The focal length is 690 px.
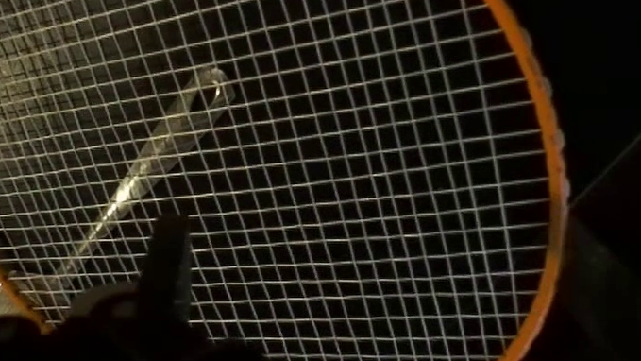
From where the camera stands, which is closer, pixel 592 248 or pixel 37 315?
pixel 592 248

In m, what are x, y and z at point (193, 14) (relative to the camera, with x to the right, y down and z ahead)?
(-0.052, -0.068, 0.277)

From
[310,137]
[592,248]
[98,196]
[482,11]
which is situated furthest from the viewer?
[98,196]

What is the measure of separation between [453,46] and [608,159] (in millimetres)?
69

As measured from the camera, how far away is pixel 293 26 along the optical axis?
0.269 metres

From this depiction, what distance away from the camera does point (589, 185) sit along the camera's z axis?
0.883 ft

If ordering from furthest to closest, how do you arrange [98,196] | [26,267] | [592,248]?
1. [26,267]
2. [98,196]
3. [592,248]

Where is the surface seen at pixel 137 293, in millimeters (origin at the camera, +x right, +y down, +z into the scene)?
(-32, 20, 120)

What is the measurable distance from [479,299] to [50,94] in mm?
213

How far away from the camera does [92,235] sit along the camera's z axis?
13.63 inches

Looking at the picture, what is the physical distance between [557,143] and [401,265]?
8.7 cm

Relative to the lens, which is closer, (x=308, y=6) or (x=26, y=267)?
(x=308, y=6)

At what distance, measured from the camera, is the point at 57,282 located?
368 millimetres

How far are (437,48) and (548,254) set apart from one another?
0.091 m

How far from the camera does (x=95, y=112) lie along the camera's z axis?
12.44 inches

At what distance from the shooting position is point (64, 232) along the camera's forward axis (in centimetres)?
35.3

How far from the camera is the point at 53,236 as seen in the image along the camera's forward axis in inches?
14.05

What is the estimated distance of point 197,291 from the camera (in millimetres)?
346

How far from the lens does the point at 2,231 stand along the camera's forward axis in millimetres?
365

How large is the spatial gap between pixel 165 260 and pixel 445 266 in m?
0.187

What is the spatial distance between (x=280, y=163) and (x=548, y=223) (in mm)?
108

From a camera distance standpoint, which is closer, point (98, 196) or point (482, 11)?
point (482, 11)

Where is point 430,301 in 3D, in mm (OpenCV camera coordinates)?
(47, 52, 309)
